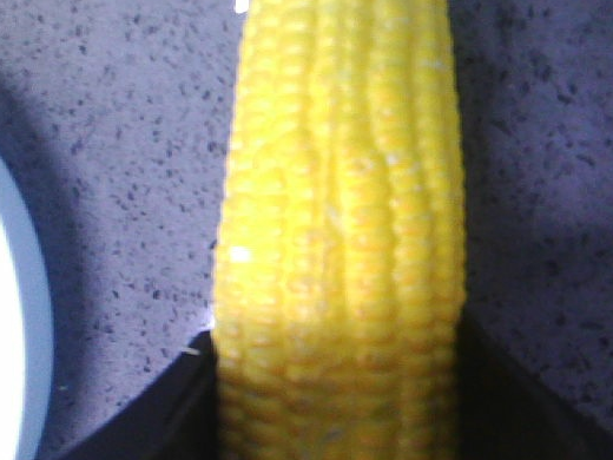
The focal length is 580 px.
Of the point at (125, 258) and the point at (268, 125), the one sitting further away is the point at (125, 258).
Between the point at (324, 399) and the point at (11, 129), the one that lies farther from the camera is the point at (11, 129).
The point at (547, 2) appears at a camera distance of 13 cm.
The distance between the lens and the point at (163, 238) is 16 cm.
Seen from the camera, the point at (341, 432) lies at a depth of 9 cm.
